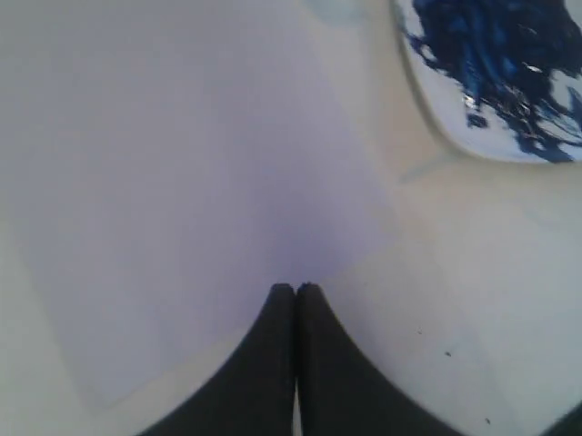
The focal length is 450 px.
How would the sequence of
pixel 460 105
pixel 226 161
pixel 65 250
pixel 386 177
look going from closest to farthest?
pixel 65 250
pixel 226 161
pixel 386 177
pixel 460 105

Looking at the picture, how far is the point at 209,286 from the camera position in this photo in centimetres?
24.8

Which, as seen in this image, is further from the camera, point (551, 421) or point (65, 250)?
point (551, 421)

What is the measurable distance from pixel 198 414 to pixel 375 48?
31.9 centimetres

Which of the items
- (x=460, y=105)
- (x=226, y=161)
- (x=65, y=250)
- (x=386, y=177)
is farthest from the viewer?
(x=460, y=105)

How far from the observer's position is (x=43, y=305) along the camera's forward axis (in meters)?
0.221

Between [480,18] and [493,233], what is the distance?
180 mm

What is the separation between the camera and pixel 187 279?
0.805 feet

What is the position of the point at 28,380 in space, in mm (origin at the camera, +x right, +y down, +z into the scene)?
(-121, 85, 209)

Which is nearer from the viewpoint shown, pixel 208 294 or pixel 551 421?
pixel 208 294

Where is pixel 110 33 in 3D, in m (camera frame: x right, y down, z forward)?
(-0.109, -0.100, 0.275)

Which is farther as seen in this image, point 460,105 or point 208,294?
point 460,105

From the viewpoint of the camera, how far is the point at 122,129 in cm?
25.9

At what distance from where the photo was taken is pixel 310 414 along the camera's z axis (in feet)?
0.223

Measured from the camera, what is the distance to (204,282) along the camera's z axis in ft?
0.813

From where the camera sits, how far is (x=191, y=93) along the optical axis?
11.02 inches

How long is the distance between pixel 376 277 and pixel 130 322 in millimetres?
145

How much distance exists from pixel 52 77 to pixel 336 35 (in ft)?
0.629

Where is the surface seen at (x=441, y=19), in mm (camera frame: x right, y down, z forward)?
(120, -141, 357)

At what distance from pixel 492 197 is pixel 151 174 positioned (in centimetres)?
24.0

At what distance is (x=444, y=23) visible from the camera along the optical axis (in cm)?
35.6

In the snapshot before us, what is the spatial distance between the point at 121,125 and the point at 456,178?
229mm

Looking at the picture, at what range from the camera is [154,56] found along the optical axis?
0.916 feet
